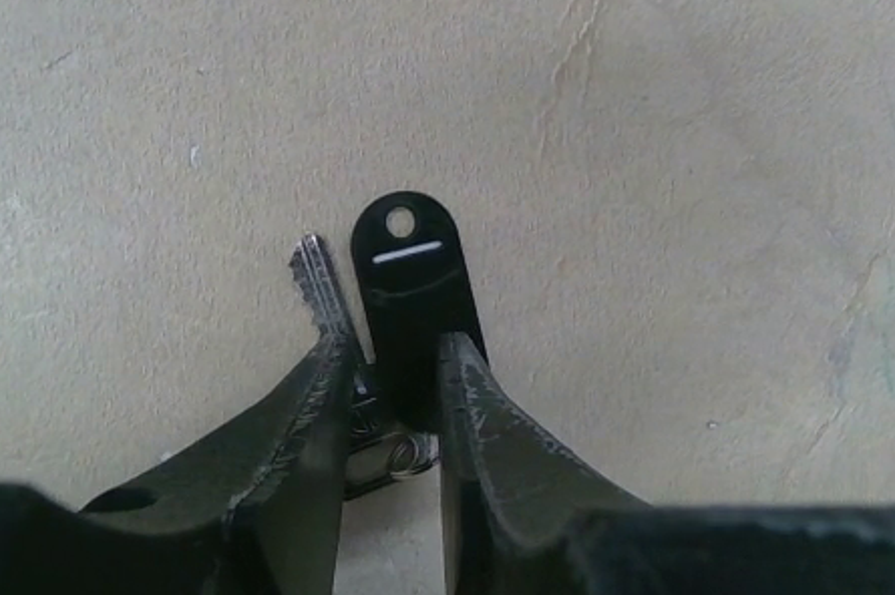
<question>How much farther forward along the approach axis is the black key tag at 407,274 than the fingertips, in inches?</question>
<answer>Estimated 0.5 inches.</answer>
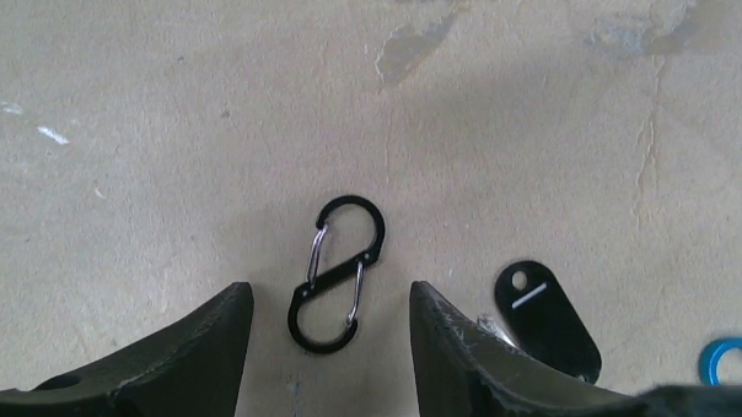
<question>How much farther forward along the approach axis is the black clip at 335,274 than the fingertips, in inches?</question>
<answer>Estimated 0.3 inches.</answer>
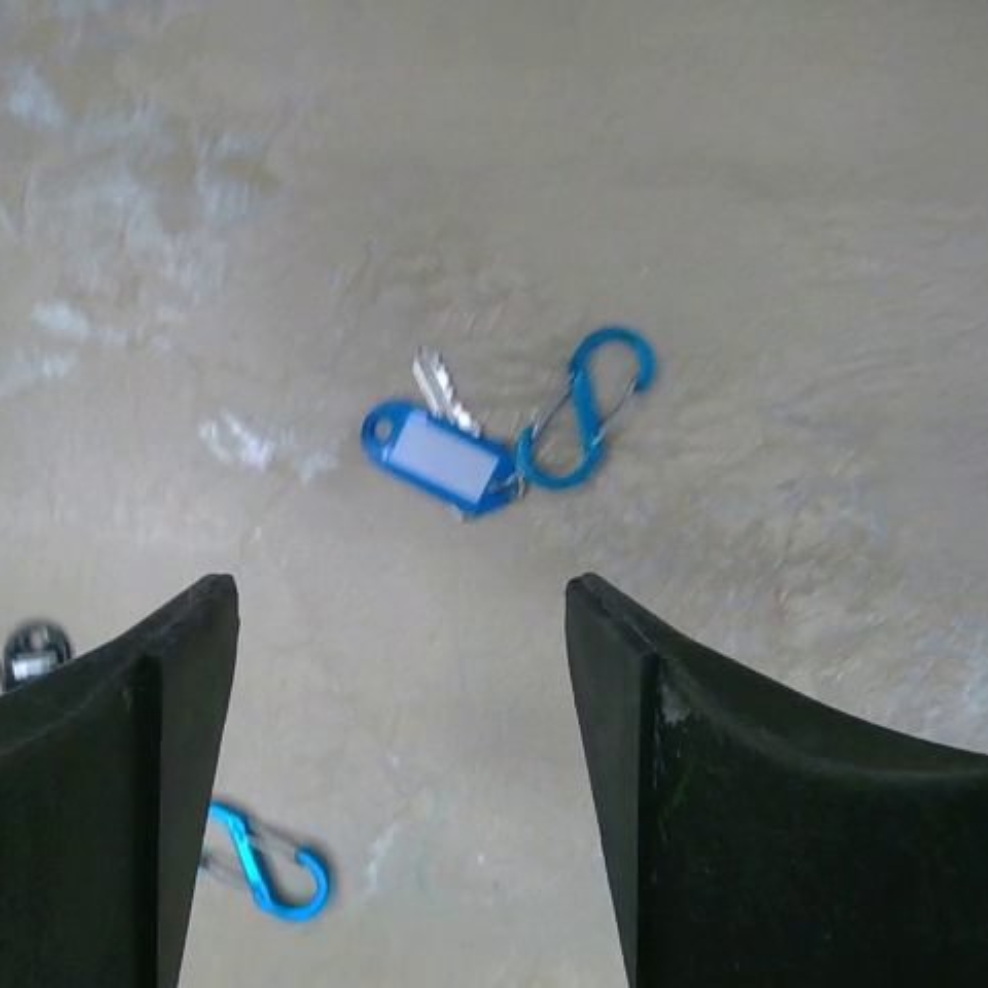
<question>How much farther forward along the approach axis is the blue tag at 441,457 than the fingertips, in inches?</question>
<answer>Estimated 3.2 inches.</answer>
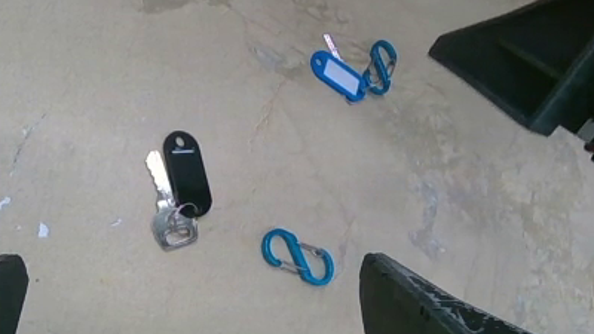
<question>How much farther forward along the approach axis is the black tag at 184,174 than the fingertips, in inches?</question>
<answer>Estimated 5.0 inches.</answer>
